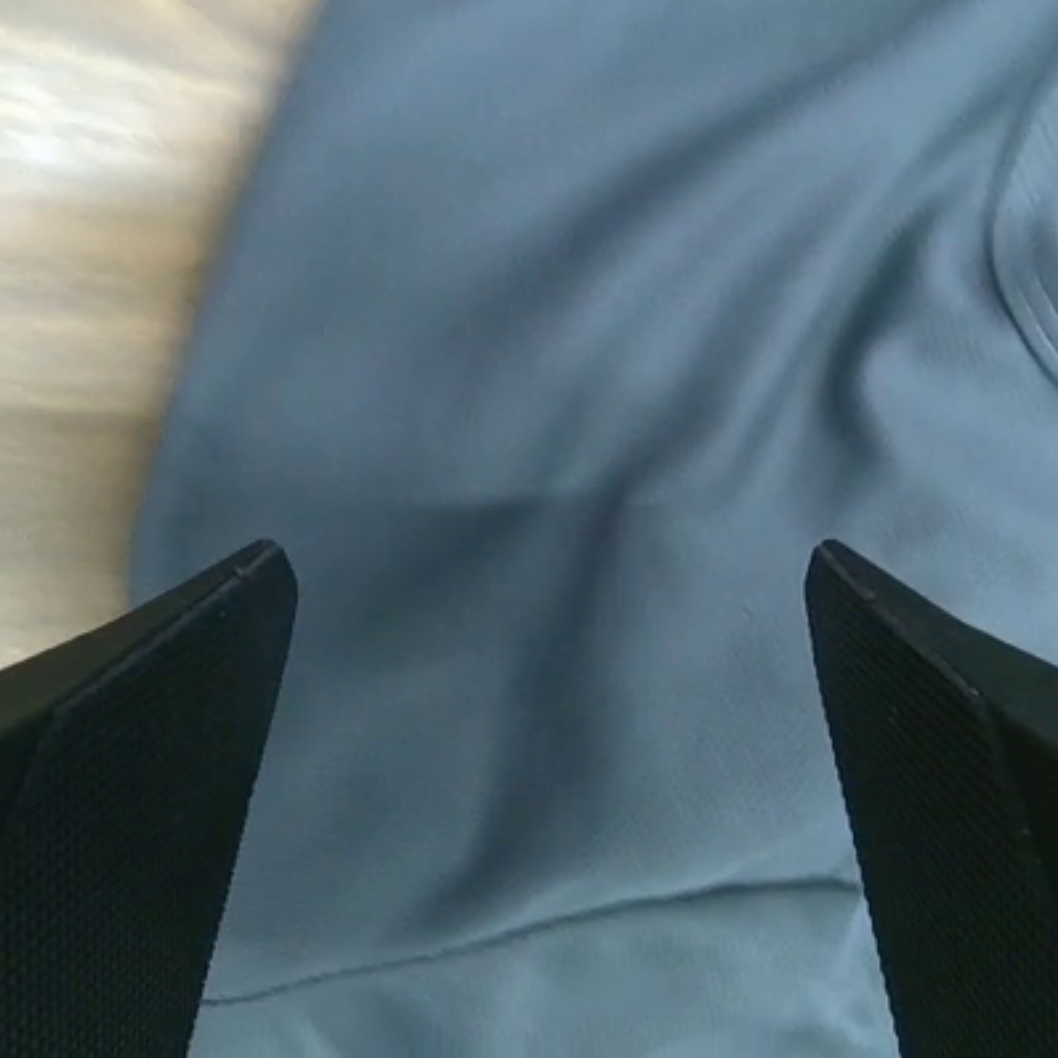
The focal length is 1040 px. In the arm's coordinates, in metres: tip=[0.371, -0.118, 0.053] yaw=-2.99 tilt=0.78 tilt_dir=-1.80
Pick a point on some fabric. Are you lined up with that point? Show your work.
Fabric: at (758, 174)
Going straight down, the gripper lands at: (501, 528)
Offset right in the picture ≈ 0.042 m
Offset up in the picture ≈ 0.056 m
Picture right, in the arm's axes = (cos(yaw), sin(yaw)) = (cos(-2.99), sin(-2.99)) = (-0.989, -0.151)
Picture up, in the arm's axes = (-sin(yaw), cos(yaw)) = (0.151, -0.989)
Move = offset right × picture right + offset up × picture up = 0.042 × (-0.989, -0.151) + 0.056 × (0.151, -0.989) = (-0.033, -0.062) m
Goal = tip + move = (0.371, -0.118) + (-0.033, -0.062) = (0.338, -0.180) m
Length of the move = √((-0.033)² + (-0.062)²) = 0.070 m
Lined up (within 0.02 m)? 0.070 ≥ 0.02, so no
